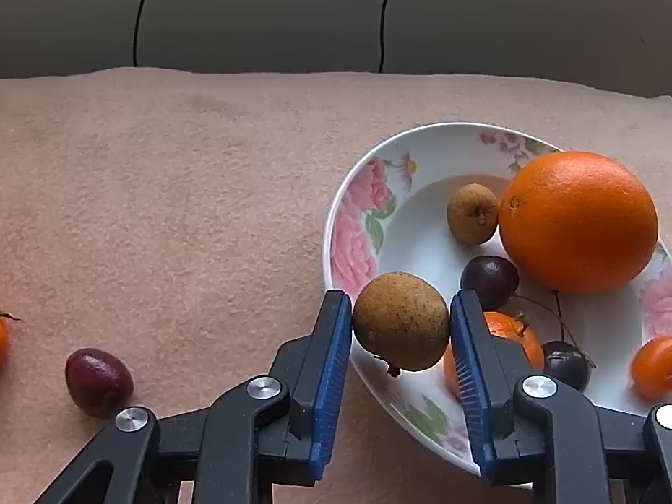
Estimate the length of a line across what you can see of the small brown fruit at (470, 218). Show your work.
Physical span ≈ 2.9 cm
Endpoints: (468, 245), (475, 183)
Span in the image = √((475 - 468)² + (245 - 183)²) = 62 px
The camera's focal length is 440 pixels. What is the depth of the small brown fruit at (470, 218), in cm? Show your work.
Distance = focal length × physical span / span in the image = 440 × 2.9 / 62 = 20.6 cm
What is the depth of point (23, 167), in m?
0.165
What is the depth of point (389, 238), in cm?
18.5
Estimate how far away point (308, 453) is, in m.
0.066
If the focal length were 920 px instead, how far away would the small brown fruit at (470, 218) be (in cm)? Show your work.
Distance = focal length × physical span / span in the image = 920 × 2.9 / 62 = 43.0 cm
